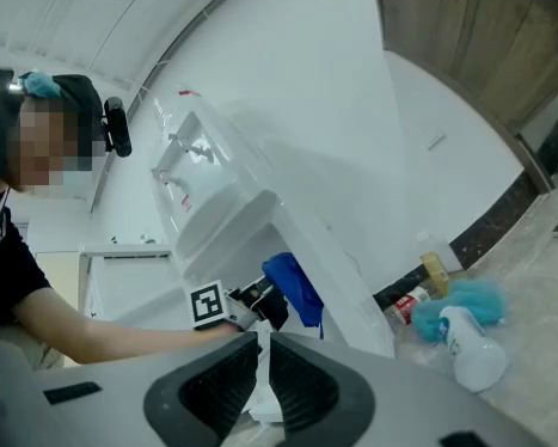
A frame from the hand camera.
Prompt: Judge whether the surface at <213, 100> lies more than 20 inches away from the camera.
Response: yes

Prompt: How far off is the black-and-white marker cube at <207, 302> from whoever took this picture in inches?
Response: ~9.9 inches

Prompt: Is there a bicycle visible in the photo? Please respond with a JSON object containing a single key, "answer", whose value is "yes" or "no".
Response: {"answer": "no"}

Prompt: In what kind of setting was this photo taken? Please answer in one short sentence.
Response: The photo was taken indoors, in a room with white walls and white furniture.

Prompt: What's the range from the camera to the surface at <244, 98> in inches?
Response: ~34.0 inches

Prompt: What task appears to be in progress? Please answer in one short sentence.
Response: A person appears to be handling a dark blue cloth at a white piece of furniture, possibly to clean it.

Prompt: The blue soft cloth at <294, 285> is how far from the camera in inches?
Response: ~11.3 inches

